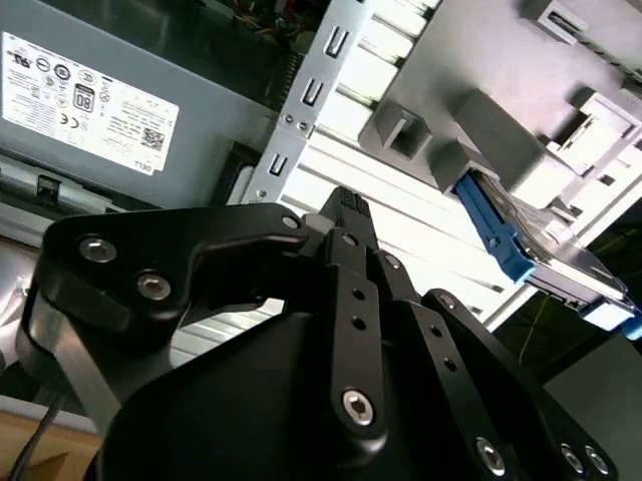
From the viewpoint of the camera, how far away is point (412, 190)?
1.288ft

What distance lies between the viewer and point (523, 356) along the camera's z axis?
1788 mm

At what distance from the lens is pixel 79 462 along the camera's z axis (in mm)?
927

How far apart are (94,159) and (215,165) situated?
6.2 cm

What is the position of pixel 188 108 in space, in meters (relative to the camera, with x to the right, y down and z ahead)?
(-0.063, -0.062, 0.188)

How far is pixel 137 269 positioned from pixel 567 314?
6.267 feet

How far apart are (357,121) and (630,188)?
282 millimetres

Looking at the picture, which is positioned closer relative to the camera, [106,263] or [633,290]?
[106,263]

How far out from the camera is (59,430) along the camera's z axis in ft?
3.05

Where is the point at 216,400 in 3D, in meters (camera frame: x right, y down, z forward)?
(-0.016, 0.026, 0.062)

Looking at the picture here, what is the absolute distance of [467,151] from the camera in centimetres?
34.2

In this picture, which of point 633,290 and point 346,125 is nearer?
point 346,125

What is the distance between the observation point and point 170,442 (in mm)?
54

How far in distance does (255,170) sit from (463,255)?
1.040 feet

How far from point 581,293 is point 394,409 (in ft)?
0.79

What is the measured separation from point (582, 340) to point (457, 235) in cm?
169.9

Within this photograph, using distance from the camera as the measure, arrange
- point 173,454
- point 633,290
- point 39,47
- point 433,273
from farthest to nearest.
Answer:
point 633,290, point 433,273, point 39,47, point 173,454

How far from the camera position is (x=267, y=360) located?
0.07m

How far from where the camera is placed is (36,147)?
0.20 meters

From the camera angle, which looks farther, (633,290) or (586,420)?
(586,420)

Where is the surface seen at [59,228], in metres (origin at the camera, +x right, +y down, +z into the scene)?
(-0.049, -0.002, 0.073)

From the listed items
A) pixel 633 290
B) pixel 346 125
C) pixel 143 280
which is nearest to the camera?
pixel 143 280

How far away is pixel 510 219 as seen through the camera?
10.79 inches
